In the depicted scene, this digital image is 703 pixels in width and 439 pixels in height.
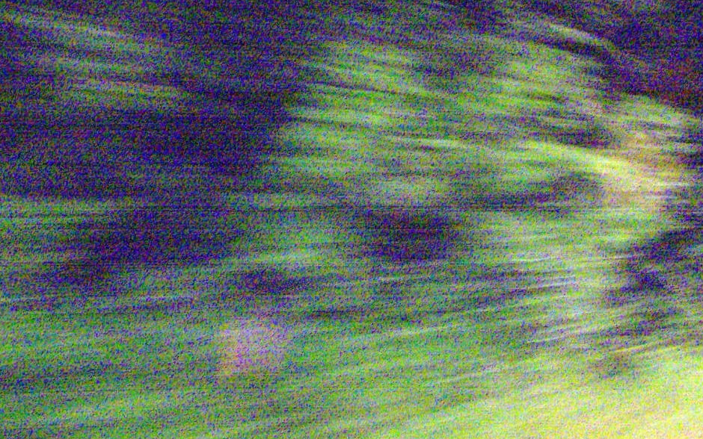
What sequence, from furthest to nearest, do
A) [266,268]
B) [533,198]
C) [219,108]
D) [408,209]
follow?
[533,198], [219,108], [408,209], [266,268]

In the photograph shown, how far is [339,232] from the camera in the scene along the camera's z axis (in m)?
4.74

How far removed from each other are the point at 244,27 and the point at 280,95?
610mm

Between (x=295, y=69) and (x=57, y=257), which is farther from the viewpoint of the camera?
(x=295, y=69)

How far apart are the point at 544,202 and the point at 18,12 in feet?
14.6

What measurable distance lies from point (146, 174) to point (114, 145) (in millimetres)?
1554

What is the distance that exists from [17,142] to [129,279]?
0.99 m

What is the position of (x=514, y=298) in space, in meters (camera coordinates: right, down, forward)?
(1.20, 0.56, 5.40)

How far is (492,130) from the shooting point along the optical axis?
6.99 meters

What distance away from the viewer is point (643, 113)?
700 cm

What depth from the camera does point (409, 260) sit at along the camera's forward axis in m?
5.71

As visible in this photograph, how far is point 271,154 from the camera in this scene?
17.2 feet

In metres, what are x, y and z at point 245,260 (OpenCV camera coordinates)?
(-0.64, 0.24, 4.60)

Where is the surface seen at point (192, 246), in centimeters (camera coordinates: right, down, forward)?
(-102, 17, 486)

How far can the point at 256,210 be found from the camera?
5024 mm

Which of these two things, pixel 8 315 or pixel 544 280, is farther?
pixel 544 280

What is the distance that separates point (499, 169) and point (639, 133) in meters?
2.11

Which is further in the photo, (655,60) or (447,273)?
(655,60)

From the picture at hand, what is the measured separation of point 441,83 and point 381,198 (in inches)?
84.6

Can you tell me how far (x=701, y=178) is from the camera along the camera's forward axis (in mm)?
7867

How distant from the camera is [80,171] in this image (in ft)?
16.6

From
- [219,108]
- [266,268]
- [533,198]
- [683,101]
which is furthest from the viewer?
[683,101]

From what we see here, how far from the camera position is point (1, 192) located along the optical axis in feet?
14.3
